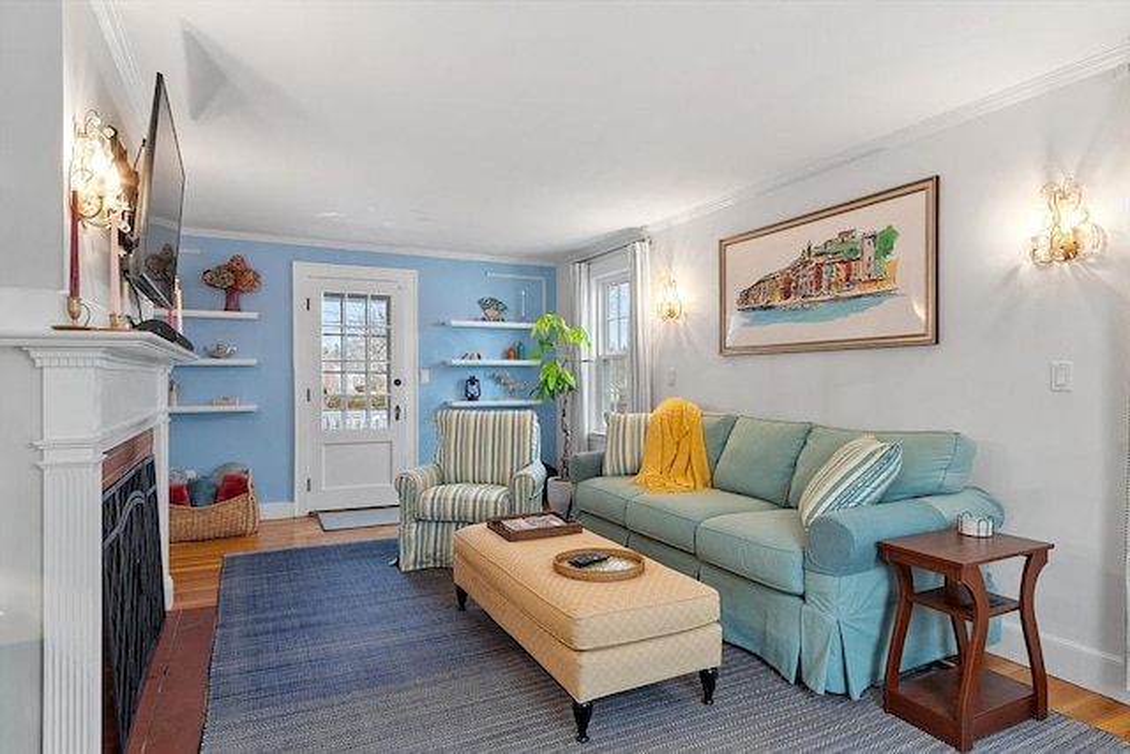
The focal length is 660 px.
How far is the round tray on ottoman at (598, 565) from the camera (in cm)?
248.6
